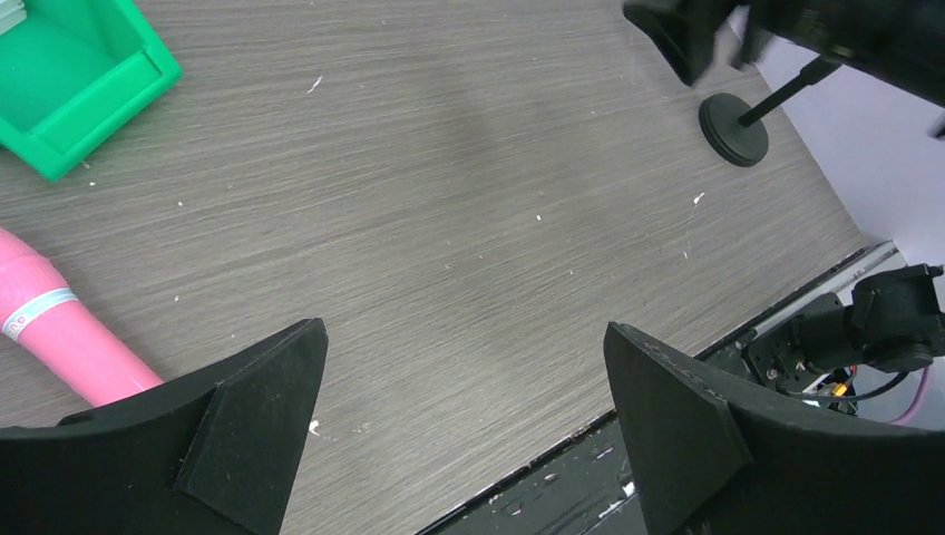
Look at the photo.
How far forward is the pink toy microphone, measured from the fingertips along where the gripper points?
About 69 mm along the axis.
Relative to my fingertips, how far to the side is the pink toy microphone?
Something like 236 mm to the left.
